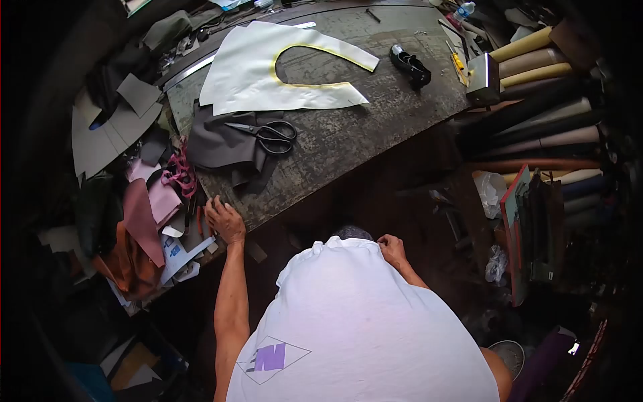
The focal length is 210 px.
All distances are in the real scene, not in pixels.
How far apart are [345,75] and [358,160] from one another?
12.10 inches

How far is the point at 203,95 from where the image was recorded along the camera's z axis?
1.605ft

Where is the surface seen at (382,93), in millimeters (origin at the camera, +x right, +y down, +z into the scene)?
(187, -410, 611)

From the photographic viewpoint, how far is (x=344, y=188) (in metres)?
1.269

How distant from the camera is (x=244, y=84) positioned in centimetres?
51.8

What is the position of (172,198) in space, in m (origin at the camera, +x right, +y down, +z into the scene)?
(-0.470, -0.038, 0.488)

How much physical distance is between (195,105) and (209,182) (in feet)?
0.880

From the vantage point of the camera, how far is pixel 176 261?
1.693 feet

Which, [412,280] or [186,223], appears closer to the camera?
[412,280]

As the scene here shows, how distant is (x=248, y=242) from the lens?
1.235 m

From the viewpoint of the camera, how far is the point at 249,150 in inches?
20.91

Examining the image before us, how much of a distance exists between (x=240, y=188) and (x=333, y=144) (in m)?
0.300

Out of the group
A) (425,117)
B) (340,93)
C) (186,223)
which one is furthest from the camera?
(425,117)

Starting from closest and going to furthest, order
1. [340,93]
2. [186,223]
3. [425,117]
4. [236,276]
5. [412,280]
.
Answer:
[236,276] → [412,280] → [186,223] → [340,93] → [425,117]

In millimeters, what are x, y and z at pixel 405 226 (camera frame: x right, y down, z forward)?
(574, 112, 1456)

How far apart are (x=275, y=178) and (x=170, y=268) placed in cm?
47.2

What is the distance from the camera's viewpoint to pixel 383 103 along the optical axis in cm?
61.6

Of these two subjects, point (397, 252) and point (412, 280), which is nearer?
point (412, 280)

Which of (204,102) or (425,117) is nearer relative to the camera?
(204,102)

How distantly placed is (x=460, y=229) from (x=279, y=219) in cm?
152.2

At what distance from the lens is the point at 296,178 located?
57.7 cm

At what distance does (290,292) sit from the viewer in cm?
35.7

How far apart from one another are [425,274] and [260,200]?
5.343 feet
